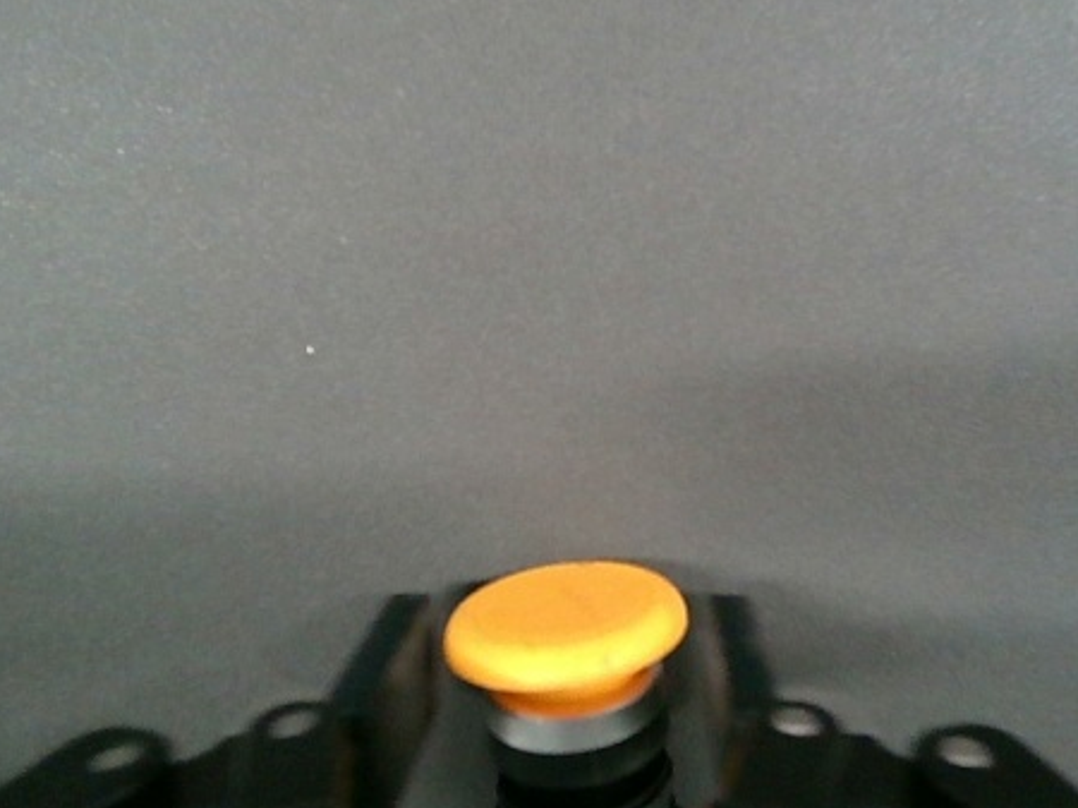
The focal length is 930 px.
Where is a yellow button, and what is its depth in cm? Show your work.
Position in the image: (564, 638)
Opposite edges: (444, 638), (681, 638)
Size in the image = 681 - 444 = 237 px
Actual size ≈ 3.6 cm
Distance from the camera = focal length * actual size / size in the image = 930 * 3.6 / 237 = 14.1 cm
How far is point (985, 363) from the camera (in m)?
0.166
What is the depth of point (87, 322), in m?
0.163
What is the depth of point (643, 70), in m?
0.163
